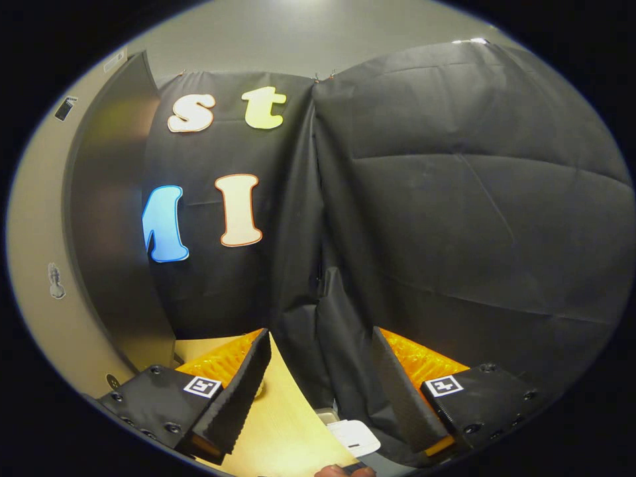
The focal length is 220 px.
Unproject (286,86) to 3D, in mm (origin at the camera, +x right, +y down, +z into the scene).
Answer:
(-142, -762, 702)

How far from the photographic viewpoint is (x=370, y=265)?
0.569 meters

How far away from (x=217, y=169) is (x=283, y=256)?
0.435 m

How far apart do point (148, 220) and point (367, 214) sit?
0.688 meters

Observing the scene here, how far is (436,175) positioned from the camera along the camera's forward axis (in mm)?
402

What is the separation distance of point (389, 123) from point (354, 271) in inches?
19.52

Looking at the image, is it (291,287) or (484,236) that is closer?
(484,236)

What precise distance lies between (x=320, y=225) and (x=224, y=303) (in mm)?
494

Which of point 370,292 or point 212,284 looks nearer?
point 370,292

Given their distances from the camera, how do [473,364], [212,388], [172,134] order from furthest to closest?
1. [172,134]
2. [473,364]
3. [212,388]

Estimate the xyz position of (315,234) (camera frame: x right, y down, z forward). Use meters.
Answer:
(-0.008, -0.017, 0.747)

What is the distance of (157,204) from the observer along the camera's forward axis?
0.542 meters

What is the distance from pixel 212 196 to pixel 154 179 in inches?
9.26

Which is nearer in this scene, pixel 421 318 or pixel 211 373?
pixel 211 373

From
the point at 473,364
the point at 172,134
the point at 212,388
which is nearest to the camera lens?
the point at 212,388

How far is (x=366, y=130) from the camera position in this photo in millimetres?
544

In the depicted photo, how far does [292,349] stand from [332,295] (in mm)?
374

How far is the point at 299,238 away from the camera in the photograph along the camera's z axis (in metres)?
0.759

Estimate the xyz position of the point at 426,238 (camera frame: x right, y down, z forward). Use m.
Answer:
(0.240, 0.000, 0.431)

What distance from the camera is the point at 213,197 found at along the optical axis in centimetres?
66.1

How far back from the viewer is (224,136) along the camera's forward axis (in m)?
0.642

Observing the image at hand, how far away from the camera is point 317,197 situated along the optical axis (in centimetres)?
73.1

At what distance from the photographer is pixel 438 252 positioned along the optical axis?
0.408 meters
